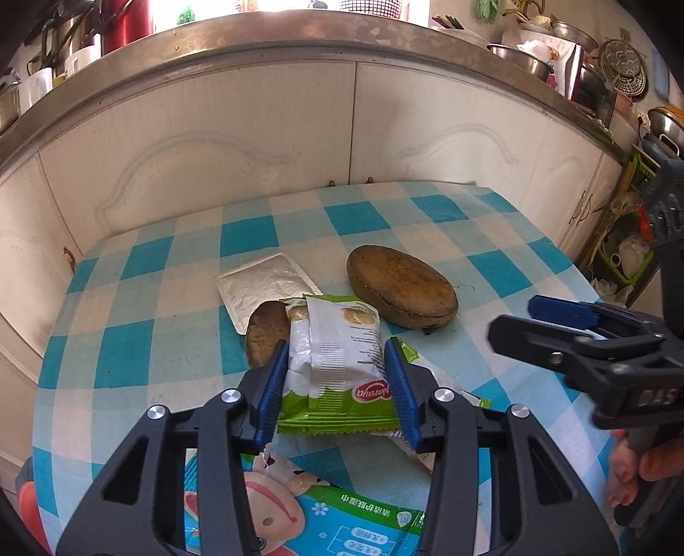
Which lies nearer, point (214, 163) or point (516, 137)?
point (214, 163)

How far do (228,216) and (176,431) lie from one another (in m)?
0.24

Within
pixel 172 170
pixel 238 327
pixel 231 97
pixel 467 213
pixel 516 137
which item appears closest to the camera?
pixel 238 327

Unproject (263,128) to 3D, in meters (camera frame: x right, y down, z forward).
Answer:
(-0.080, -0.161, 0.239)

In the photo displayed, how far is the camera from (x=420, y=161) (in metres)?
0.33

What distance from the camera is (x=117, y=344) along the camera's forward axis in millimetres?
144

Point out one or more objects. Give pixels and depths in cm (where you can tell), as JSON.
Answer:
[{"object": "green snack wrapper", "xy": [335, 363], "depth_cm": 10.3}, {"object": "blue cartoon pack", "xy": [299, 518]}, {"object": "checked tablecloth", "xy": [128, 350], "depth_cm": 14.3}, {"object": "brown half-shell", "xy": [263, 333], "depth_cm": 13.6}]

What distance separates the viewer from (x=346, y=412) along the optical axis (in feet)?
0.32

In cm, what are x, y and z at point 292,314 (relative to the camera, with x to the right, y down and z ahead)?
(-2.3, 1.7, 12.8)

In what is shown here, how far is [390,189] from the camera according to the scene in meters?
0.32

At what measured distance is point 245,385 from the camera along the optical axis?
8.6 cm

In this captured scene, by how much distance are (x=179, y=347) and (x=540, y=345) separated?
0.20m

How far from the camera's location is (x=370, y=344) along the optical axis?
0.12 meters

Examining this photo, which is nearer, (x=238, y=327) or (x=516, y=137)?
(x=238, y=327)

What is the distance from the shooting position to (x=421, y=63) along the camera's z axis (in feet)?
0.71

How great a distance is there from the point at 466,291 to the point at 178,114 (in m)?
0.32

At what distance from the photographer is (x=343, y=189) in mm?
307

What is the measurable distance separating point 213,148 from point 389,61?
0.22 meters
